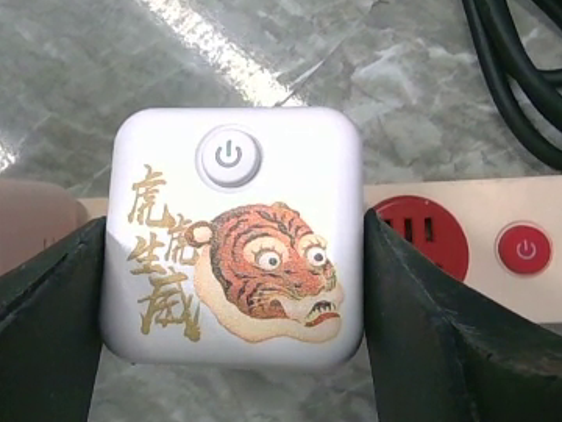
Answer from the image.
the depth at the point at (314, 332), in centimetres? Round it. It's about 13 centimetres away.
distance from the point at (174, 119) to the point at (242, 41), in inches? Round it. Close to 4 inches.
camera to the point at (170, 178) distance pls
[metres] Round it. 0.13 metres from the camera.
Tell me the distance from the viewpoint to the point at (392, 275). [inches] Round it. Roughly 5 inches.
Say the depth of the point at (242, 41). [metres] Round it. Its depth is about 0.24 metres.
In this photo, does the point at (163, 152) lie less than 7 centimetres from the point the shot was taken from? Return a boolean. false
